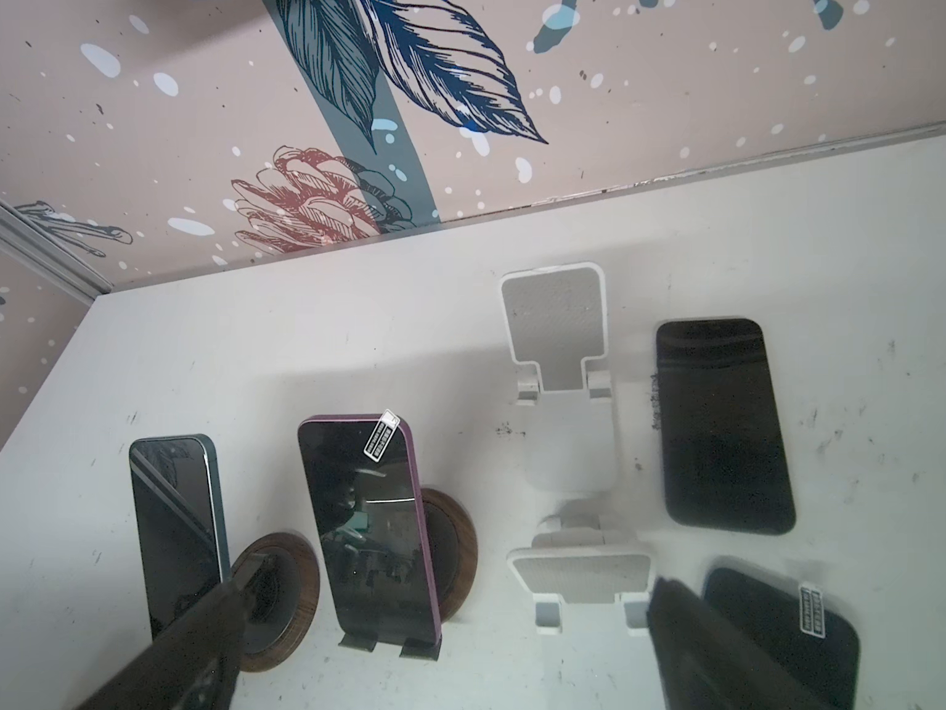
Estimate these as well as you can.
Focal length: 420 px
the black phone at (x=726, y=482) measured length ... 5.8 inches
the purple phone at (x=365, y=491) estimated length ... 5.7 inches
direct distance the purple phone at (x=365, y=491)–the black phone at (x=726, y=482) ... 9.2 inches
